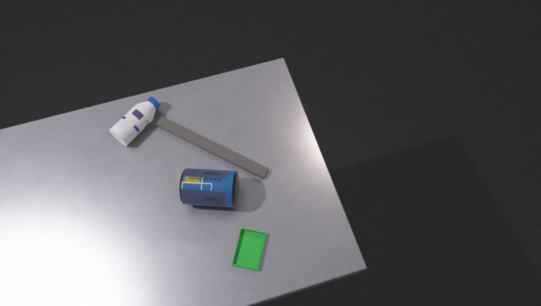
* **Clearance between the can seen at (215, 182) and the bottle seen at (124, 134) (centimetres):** 15.5 cm
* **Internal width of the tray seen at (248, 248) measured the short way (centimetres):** 4.8 cm
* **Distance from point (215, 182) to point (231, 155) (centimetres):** 11.3 cm
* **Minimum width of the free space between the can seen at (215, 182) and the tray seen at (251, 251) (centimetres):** 4.3 cm
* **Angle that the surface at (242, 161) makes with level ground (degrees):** 1 degree
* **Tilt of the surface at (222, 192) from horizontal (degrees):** 36 degrees
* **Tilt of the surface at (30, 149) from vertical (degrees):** 90 degrees
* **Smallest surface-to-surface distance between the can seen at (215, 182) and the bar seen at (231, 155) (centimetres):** 3.1 cm
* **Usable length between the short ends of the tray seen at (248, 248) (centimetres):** 7.2 cm
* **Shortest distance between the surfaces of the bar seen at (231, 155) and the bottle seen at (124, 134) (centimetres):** 1.0 cm
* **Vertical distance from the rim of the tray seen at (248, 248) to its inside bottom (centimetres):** 0.8 cm
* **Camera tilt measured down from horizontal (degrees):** 63 degrees
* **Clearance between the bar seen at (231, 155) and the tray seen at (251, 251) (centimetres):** 11.6 cm
